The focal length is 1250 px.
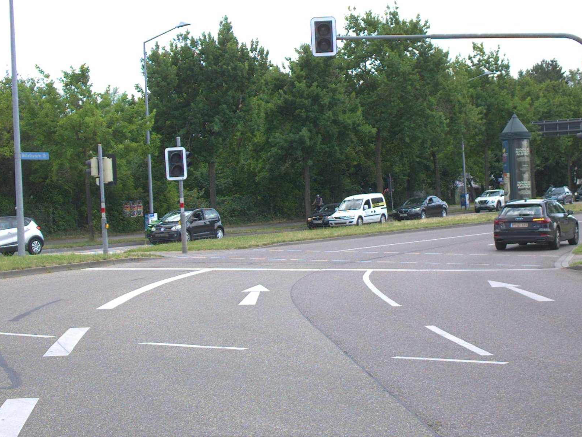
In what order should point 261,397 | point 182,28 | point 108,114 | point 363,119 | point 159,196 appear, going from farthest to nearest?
point 363,119
point 159,196
point 182,28
point 108,114
point 261,397

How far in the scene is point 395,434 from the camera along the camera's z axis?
806cm

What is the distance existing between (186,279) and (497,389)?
51.4 feet

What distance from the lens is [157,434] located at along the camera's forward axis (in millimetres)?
8162

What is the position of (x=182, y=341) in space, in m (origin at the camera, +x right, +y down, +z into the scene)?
(-1.20, 1.35, 13.72)

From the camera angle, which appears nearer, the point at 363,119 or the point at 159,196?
the point at 159,196

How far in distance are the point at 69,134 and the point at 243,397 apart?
45867 millimetres

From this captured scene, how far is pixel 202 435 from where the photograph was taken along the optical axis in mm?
8055

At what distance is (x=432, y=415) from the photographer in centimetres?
866

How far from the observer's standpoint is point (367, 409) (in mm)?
8898

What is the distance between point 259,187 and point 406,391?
69445mm

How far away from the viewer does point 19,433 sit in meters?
8.21

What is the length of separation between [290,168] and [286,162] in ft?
21.6

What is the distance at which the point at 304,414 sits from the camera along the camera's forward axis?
8.81 metres

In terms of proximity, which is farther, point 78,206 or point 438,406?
point 78,206

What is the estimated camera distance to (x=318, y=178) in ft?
242

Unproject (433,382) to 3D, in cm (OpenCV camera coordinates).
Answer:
(117, 133, 1023)

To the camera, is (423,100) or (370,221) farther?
(423,100)

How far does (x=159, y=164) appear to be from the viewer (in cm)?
6915

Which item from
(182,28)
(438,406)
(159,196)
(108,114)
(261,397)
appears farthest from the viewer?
(159,196)

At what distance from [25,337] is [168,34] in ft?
152

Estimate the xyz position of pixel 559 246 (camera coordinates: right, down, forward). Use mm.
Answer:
(7534, 773, 35136)

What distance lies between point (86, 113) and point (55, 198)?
32.0 feet
